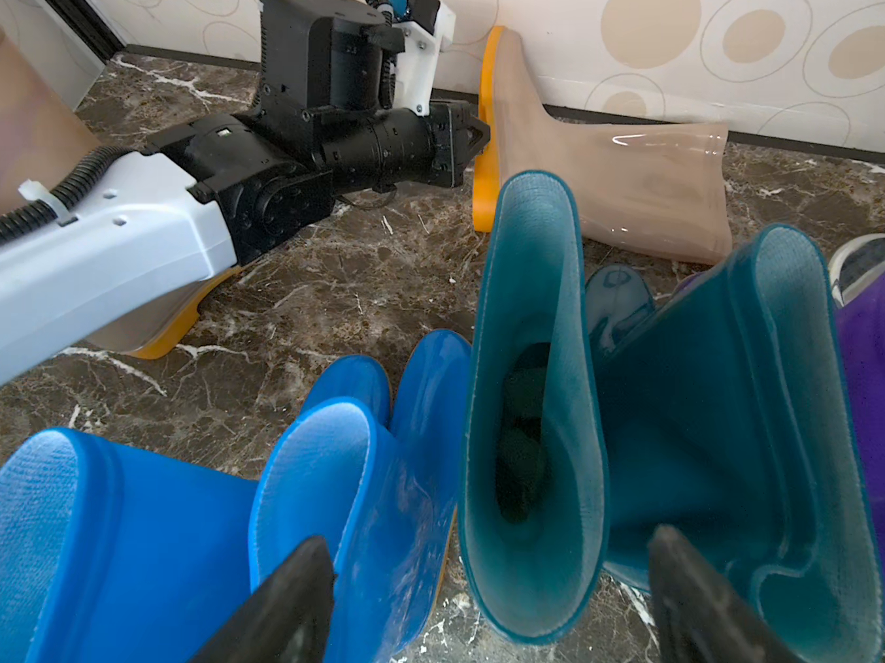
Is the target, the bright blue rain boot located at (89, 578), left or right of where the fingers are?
Left.
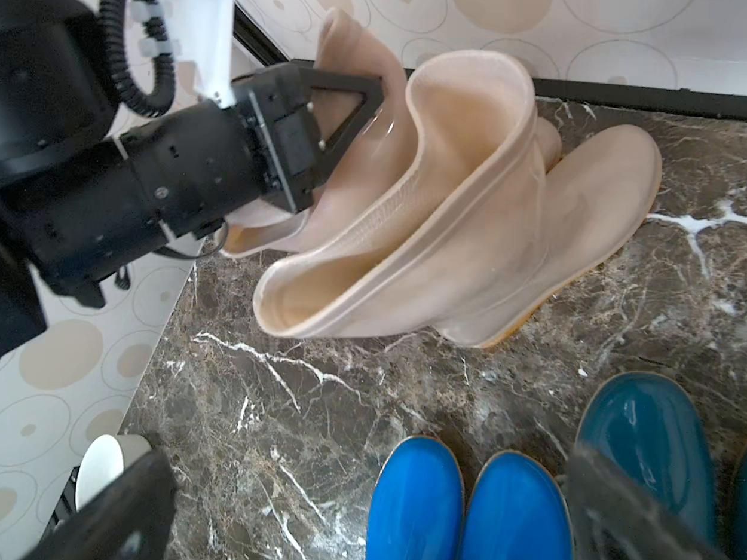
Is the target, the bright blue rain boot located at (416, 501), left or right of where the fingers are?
Right.
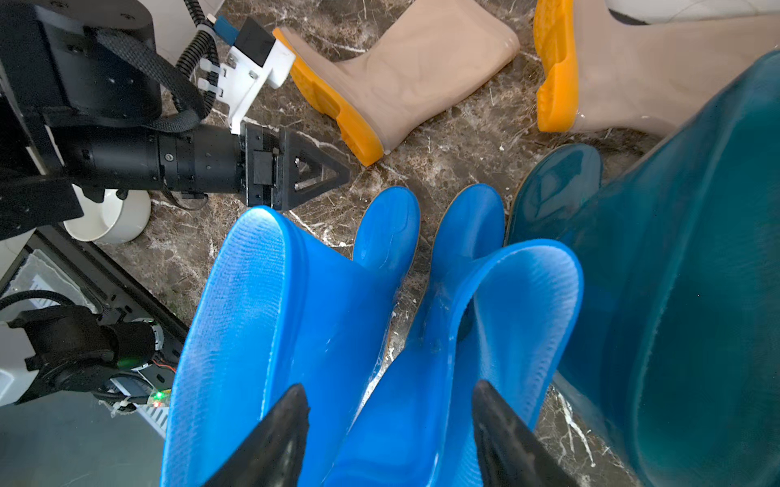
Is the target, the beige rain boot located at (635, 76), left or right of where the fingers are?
Right.
